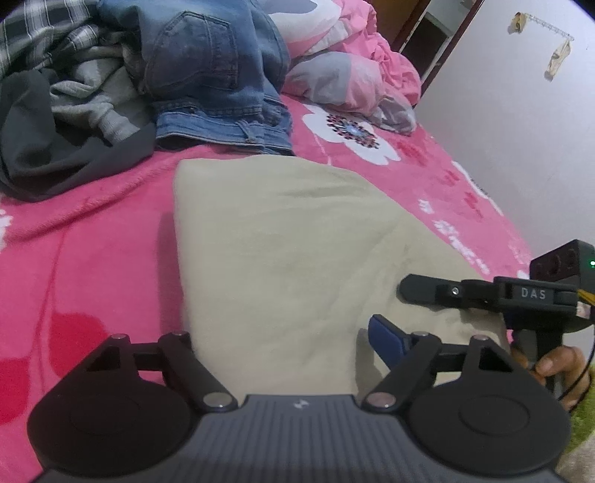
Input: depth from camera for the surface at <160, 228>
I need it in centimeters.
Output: Close to 20.5 cm.
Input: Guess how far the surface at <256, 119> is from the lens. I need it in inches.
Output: 13.5 in.
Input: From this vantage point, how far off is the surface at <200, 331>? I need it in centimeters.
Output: Roughly 10.8 cm.
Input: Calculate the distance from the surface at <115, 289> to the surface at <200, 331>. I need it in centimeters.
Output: About 9.7 cm, straight-line.
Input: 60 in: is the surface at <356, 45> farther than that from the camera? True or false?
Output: false
